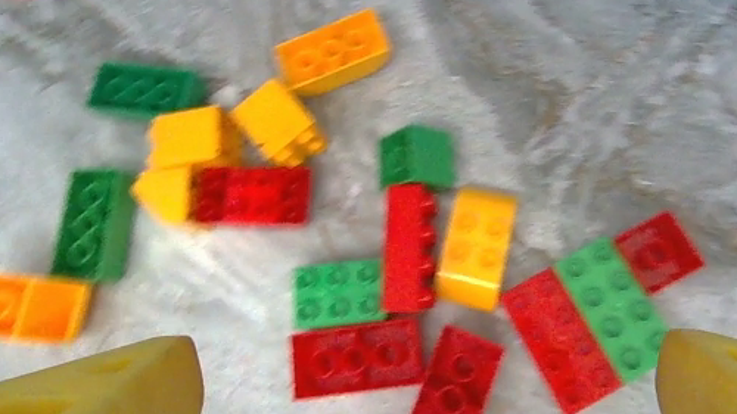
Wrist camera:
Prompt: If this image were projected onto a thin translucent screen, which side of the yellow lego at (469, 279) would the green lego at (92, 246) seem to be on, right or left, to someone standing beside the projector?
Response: left

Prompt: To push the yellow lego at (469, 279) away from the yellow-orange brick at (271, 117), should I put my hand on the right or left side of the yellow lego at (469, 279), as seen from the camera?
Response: left

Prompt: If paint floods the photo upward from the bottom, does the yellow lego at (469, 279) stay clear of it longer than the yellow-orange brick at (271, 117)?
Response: no

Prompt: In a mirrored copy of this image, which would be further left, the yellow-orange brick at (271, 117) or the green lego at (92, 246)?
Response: the yellow-orange brick

